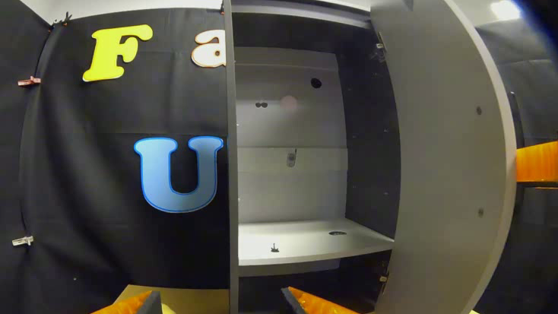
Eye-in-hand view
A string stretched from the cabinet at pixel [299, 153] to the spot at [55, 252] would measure 1.00 metres.
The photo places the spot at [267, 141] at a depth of 0.71 metres.
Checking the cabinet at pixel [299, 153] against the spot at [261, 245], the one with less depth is the spot at [261, 245].
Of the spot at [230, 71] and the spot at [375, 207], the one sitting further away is the spot at [375, 207].
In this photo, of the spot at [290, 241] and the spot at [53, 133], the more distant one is the spot at [53, 133].
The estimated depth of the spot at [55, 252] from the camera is 0.56 metres.
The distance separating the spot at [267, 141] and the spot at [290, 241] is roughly 0.34 metres.
